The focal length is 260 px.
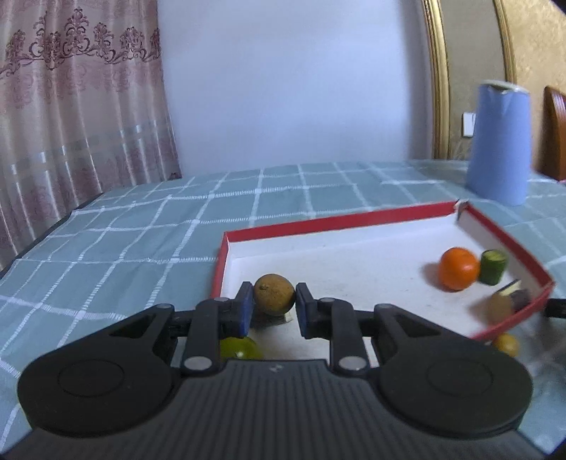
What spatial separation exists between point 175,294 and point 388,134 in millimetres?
1031

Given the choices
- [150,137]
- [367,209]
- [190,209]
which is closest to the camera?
[367,209]

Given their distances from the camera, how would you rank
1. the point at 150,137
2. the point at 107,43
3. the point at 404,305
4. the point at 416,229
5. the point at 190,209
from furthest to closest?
the point at 150,137, the point at 107,43, the point at 190,209, the point at 416,229, the point at 404,305

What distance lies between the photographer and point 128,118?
1.017 metres

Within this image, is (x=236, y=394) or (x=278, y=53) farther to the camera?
(x=278, y=53)

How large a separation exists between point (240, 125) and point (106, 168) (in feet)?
2.031

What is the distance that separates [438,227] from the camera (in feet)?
0.995

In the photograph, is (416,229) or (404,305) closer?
(404,305)

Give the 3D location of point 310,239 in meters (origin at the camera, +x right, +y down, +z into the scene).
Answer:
(0.038, 0.018, 0.297)

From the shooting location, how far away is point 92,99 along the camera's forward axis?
0.751m

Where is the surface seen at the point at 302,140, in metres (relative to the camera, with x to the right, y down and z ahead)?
(0.112, -0.360, 1.095)

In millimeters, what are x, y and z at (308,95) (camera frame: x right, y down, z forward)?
(133, -533, 1001)

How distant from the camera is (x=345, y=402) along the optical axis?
4.6 cm

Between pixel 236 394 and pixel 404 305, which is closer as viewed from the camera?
pixel 236 394

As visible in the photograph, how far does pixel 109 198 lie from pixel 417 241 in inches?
26.58

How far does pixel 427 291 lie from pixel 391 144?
3.096ft

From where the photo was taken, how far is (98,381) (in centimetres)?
4.4

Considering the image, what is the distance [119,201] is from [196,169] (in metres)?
0.785

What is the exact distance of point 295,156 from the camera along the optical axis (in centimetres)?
113.5

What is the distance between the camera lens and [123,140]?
1.014 m

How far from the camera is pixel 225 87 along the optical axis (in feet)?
3.504

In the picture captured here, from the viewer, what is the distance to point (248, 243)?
29.4 centimetres

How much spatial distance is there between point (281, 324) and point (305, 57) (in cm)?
106.1
